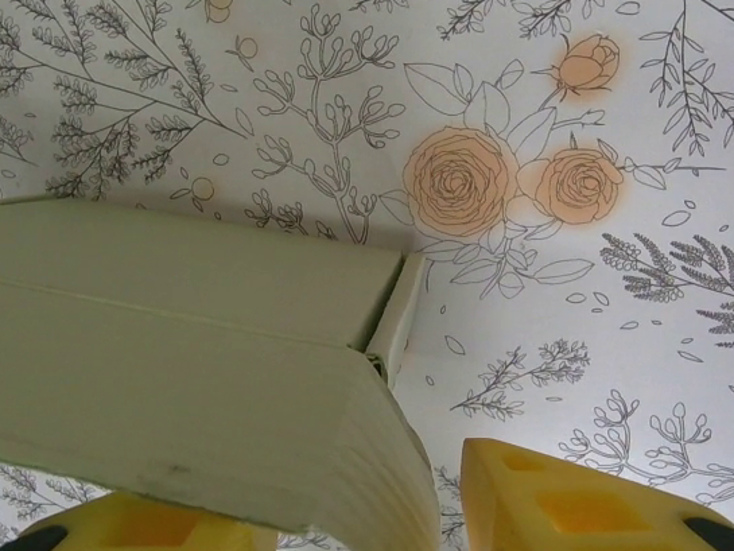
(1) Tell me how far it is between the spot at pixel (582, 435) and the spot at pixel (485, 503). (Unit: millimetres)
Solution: about 143 mm
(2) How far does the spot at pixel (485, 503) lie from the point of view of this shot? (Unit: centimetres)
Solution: about 7.8 cm
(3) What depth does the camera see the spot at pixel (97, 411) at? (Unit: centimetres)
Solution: about 8.3 cm
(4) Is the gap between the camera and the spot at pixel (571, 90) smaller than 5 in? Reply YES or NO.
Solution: NO
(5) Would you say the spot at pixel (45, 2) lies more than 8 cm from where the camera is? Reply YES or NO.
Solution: YES
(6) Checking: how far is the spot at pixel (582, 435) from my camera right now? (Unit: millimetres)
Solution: about 203 mm
